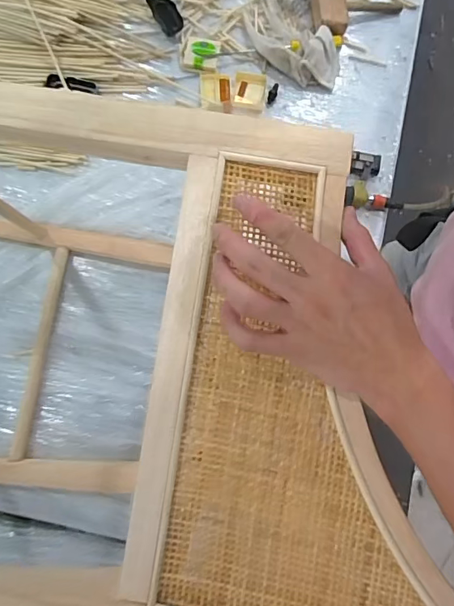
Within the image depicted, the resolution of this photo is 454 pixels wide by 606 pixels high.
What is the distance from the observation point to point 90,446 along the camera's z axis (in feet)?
2.68

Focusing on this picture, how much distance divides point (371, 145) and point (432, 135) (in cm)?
70.5

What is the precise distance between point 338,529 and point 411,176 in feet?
4.41

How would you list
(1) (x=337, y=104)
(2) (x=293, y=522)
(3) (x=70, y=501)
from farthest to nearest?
(1) (x=337, y=104) → (3) (x=70, y=501) → (2) (x=293, y=522)

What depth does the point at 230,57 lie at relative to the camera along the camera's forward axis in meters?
0.98

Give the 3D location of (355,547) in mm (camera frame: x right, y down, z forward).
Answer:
(102, 193, 347)

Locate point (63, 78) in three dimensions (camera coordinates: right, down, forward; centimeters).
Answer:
(-34.6, -47.5, 95.6)

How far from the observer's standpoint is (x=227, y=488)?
356 mm

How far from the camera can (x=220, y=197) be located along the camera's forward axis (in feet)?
1.20

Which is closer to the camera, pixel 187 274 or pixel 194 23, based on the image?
pixel 187 274

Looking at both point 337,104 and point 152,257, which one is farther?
point 337,104

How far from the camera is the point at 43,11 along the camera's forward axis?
97.5 centimetres

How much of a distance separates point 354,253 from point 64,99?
272 mm

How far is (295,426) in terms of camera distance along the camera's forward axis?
0.35 m

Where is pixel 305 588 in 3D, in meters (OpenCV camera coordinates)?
(0.063, 0.227, 0.352)

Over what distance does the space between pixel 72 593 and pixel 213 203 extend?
333mm

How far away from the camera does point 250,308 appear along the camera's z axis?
1.008ft

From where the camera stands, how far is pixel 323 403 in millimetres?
351

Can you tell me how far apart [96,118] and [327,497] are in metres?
0.36

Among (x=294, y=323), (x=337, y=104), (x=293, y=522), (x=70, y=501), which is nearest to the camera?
(x=294, y=323)

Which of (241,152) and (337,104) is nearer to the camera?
(241,152)

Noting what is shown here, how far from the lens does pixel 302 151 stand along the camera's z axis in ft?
1.18

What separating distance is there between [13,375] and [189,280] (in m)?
0.64
